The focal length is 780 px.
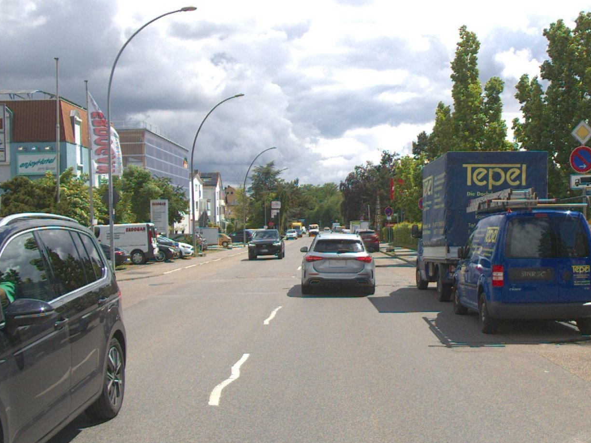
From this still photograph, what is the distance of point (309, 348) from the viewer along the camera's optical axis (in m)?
10.4

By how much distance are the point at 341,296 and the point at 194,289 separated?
5329mm

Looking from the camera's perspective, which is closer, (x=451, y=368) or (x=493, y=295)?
(x=451, y=368)

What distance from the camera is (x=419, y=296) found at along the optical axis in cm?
1802

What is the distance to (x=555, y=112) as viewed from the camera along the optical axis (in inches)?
1170

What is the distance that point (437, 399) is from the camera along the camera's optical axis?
23.5 feet

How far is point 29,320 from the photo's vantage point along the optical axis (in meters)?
4.93

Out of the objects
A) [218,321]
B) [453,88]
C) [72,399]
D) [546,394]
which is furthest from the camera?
[453,88]

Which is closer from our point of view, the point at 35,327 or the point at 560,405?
the point at 35,327

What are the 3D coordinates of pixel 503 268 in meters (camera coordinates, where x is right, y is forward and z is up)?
(3.05, 11.23, -0.66)

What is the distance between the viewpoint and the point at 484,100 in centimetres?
3664

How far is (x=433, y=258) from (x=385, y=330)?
626 cm

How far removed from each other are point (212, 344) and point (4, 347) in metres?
6.57

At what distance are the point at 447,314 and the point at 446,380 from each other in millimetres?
6229

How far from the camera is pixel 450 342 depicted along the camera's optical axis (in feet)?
35.4

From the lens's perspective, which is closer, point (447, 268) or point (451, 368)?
point (451, 368)

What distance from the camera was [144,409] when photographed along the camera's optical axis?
22.5 ft

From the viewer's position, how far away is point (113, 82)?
31.2m

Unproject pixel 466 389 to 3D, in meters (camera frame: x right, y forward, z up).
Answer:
(1.70, 7.59, -1.59)

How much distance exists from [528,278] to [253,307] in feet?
21.5

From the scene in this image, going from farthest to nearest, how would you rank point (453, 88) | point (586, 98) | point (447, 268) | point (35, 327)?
point (453, 88) > point (586, 98) > point (447, 268) > point (35, 327)

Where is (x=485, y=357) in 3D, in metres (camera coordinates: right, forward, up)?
(2.35, 9.44, -1.60)

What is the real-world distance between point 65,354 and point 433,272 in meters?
14.1
